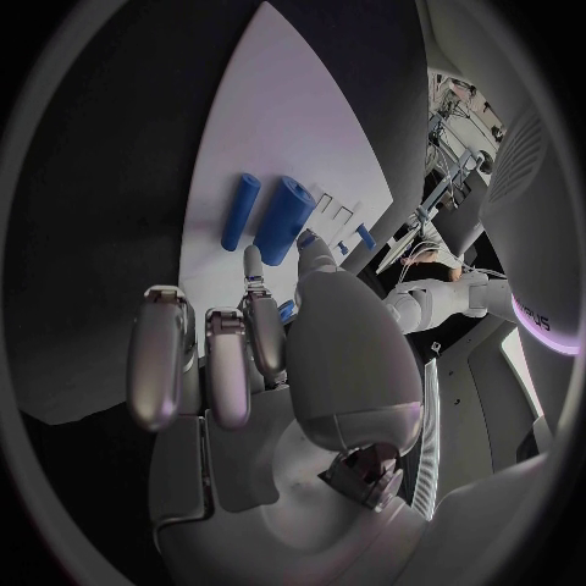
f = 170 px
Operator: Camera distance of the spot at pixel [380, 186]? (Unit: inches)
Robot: 8.8 inches
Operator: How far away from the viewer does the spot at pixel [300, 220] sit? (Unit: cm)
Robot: 12.1 centimetres
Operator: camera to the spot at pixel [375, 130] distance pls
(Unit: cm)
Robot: 13.1 centimetres
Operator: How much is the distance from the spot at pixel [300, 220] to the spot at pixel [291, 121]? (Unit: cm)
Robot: 5.9 centimetres
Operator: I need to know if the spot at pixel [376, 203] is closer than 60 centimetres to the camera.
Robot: yes
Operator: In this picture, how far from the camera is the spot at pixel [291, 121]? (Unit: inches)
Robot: 3.5 inches
